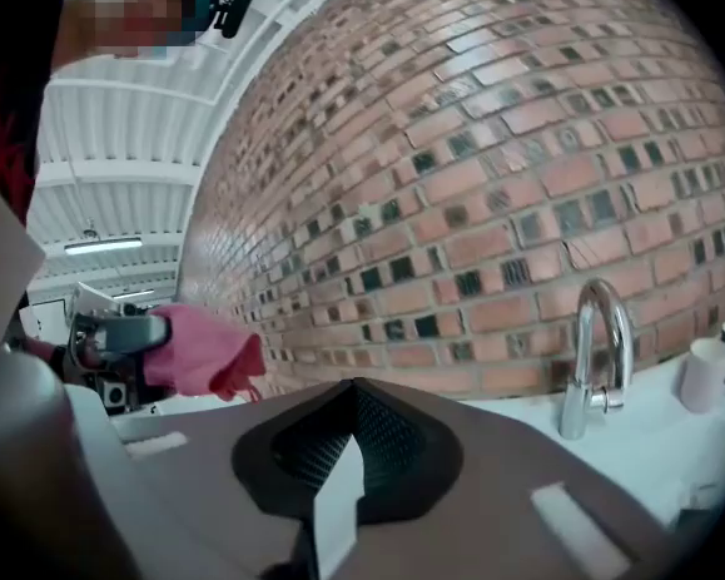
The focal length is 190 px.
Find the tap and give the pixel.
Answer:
(597, 357)

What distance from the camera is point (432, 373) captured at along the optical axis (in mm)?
373

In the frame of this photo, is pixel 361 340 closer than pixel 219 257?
Yes

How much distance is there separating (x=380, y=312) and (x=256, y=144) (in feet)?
2.87

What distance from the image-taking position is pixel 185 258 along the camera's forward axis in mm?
2040

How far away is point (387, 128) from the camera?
13.32 inches

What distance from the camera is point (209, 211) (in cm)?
109.3

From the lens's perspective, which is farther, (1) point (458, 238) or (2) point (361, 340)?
(2) point (361, 340)

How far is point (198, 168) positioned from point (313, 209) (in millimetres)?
2204

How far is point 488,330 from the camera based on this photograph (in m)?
0.30

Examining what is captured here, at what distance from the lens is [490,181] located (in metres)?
0.26

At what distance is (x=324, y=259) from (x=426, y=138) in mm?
367

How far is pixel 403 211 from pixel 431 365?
320mm

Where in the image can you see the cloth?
[195, 348]

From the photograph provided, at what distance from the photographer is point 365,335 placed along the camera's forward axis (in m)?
0.46

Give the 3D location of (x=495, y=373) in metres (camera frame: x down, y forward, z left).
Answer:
(0.157, 0.300, -0.248)

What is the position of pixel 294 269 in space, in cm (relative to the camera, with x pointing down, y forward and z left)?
(-6.3, 57.7, 21.3)

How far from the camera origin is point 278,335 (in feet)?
2.30

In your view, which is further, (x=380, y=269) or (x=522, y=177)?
(x=380, y=269)
